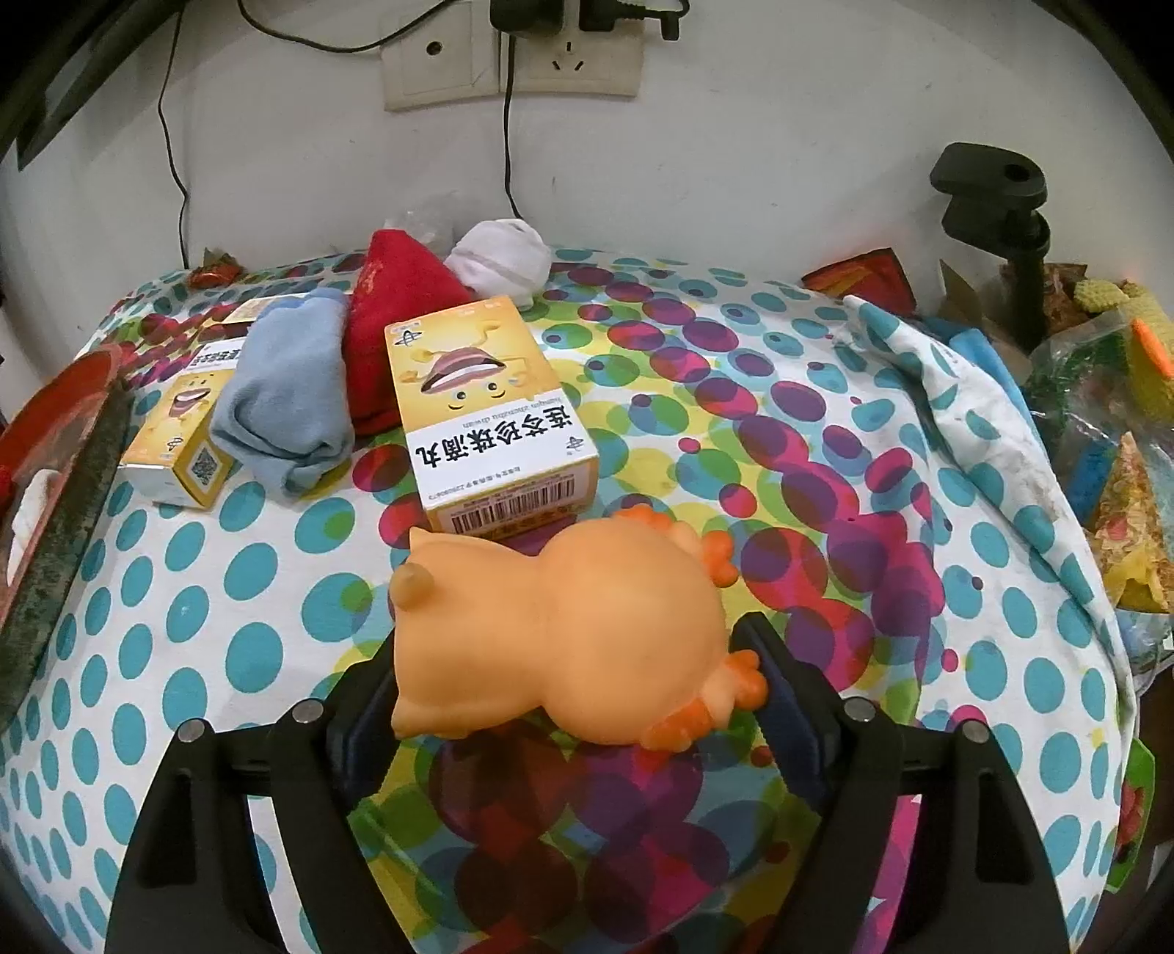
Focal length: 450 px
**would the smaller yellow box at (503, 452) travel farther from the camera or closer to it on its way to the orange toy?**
Closer.

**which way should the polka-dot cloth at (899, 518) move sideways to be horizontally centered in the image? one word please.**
Left.

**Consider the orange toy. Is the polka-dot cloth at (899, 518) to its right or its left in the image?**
Right.

